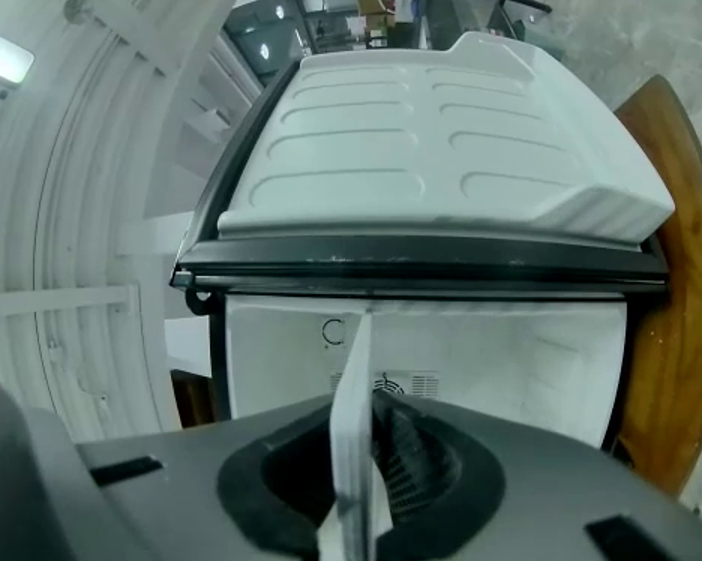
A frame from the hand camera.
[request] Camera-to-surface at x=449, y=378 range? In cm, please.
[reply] 38.4 cm.
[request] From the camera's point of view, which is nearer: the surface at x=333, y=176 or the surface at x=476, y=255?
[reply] The surface at x=476, y=255.
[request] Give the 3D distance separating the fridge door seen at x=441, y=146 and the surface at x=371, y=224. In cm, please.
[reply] 10.9 cm.
